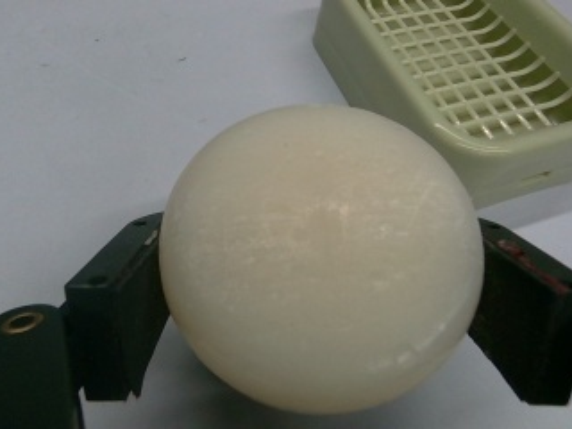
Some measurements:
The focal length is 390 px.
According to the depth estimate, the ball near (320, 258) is 0.068 m from the camera.
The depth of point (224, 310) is 0.066 m.
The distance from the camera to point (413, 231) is 0.070 m.
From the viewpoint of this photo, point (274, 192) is 0.071 m away.
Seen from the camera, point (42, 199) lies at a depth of 0.137 m.
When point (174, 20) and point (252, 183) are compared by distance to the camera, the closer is point (252, 183).
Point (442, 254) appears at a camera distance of 0.069 m.
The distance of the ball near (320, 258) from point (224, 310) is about 0.019 m.
